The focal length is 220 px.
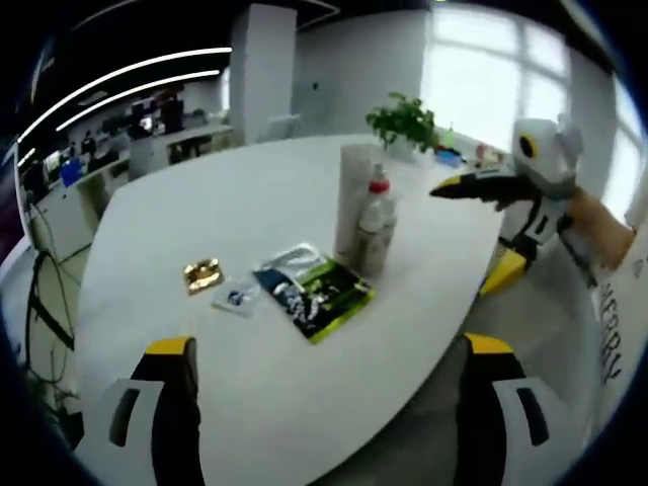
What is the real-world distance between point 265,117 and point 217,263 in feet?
9.460

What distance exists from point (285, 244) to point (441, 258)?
0.295 meters

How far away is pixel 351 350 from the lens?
0.228 meters

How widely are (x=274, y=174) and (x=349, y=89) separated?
2.673 meters

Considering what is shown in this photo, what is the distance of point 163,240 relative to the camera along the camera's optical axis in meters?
0.357

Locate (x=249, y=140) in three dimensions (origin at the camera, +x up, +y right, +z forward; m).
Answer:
(1.381, -1.077, 2.536)

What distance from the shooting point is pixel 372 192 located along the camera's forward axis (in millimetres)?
290

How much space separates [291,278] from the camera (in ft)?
1.013

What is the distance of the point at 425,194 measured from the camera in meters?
0.623

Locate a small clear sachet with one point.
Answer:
[238,298]

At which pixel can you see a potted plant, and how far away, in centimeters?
(405,122), 85.6 centimeters

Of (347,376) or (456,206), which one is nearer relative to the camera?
(347,376)

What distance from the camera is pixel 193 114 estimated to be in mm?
2641

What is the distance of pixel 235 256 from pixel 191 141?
11.179 feet

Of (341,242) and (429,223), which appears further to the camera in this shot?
(429,223)

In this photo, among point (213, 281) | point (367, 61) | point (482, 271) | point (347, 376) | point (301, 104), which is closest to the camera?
point (347, 376)

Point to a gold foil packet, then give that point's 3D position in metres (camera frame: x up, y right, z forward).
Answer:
[203,273], at (-0.050, -0.203, 0.301)

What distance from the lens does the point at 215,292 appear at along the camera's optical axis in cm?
27.7

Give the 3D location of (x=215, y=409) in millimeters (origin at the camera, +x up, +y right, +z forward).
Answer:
(-174, -119, 149)

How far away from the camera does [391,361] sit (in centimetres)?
21.6
